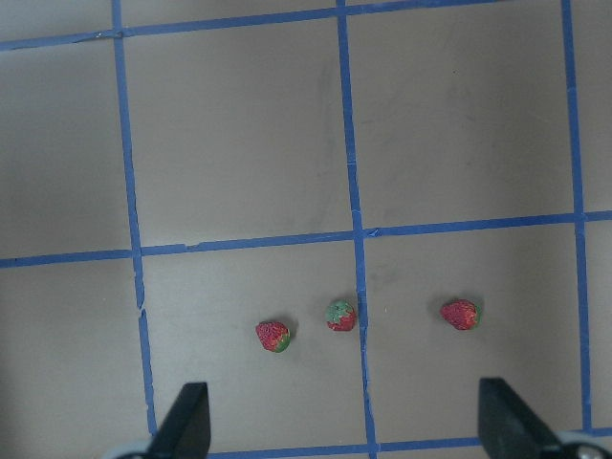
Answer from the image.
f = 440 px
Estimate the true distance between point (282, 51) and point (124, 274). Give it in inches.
11.8 inches
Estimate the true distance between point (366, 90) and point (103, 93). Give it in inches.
11.2 inches
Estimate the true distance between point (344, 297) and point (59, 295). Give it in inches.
12.5 inches
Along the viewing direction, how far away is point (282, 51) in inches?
18.7 inches
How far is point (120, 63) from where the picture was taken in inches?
18.9 inches
